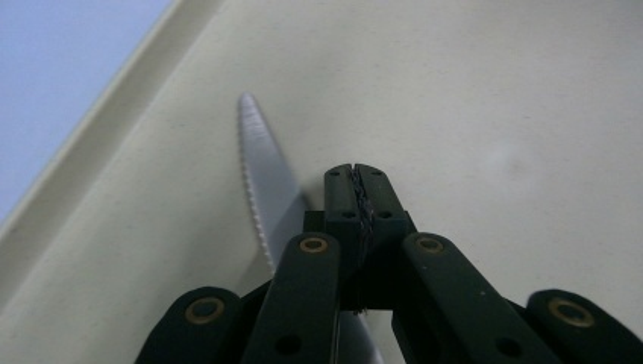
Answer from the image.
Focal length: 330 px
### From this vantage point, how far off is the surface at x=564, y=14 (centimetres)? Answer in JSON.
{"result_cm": 13.6}

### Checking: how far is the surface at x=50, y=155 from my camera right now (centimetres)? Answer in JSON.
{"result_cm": 11.5}

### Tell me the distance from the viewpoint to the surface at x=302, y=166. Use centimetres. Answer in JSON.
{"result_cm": 11.4}

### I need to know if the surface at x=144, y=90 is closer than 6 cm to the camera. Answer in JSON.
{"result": false}

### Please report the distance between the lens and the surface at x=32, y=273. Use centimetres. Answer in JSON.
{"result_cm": 10.1}

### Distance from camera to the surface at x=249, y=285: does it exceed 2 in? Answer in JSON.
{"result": true}

